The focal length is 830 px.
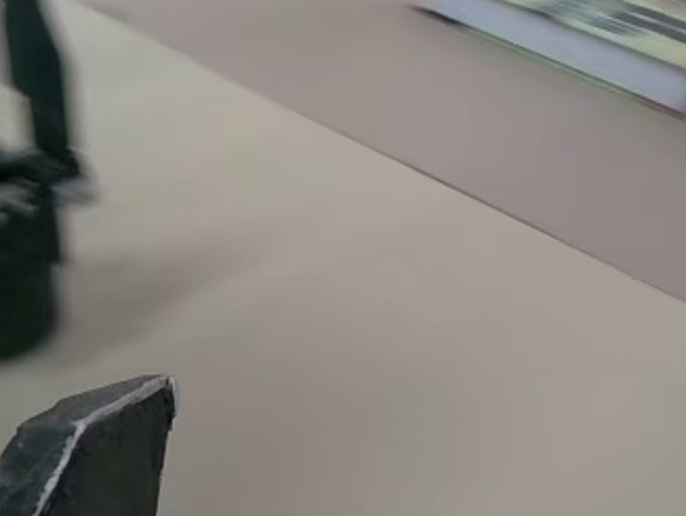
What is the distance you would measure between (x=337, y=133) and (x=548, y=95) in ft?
0.557

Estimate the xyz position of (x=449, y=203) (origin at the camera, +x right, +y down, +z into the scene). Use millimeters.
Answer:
(55, -28, 427)

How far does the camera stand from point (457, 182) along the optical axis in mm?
446

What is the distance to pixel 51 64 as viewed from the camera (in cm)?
28.0

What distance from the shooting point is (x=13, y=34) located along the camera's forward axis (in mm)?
278

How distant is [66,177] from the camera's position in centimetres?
29.6

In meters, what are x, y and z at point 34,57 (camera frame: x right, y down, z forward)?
(-0.100, -0.065, 0.280)

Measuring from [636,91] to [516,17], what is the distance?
10.8cm

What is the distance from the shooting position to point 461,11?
2.131 feet

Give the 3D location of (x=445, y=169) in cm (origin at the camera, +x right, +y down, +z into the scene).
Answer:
(5.7, -4.8, 45.8)

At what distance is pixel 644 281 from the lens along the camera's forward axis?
15.22 inches

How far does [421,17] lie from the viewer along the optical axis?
662 millimetres

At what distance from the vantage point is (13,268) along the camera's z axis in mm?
283

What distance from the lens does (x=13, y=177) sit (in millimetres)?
292
